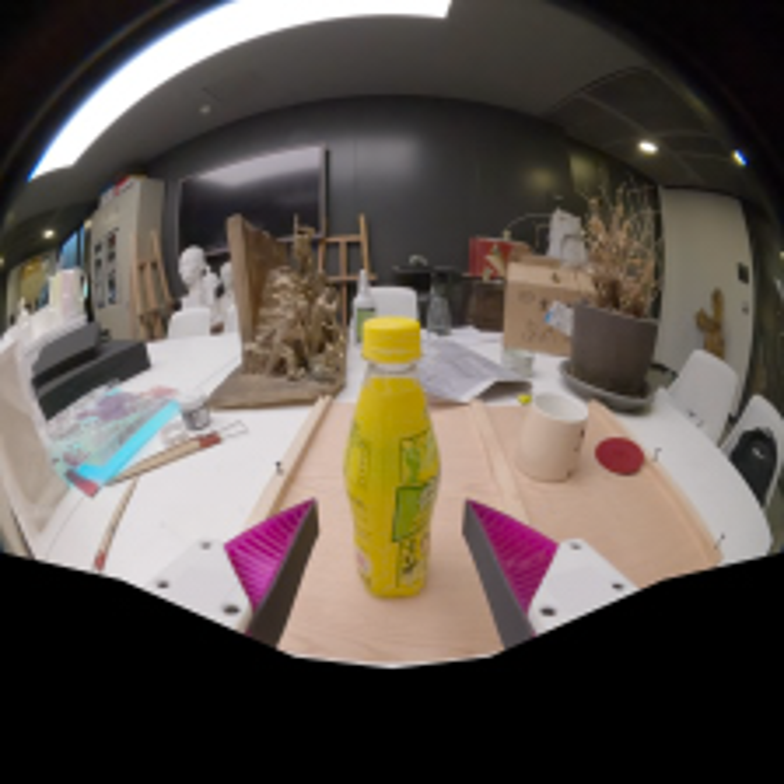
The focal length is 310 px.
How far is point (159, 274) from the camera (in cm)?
210.7
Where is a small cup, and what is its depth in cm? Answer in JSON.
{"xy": [551, 435], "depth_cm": 33.4}
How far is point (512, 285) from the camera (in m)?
0.840
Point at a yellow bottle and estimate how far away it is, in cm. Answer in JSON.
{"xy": [390, 463], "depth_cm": 16.3}
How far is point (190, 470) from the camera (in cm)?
37.2
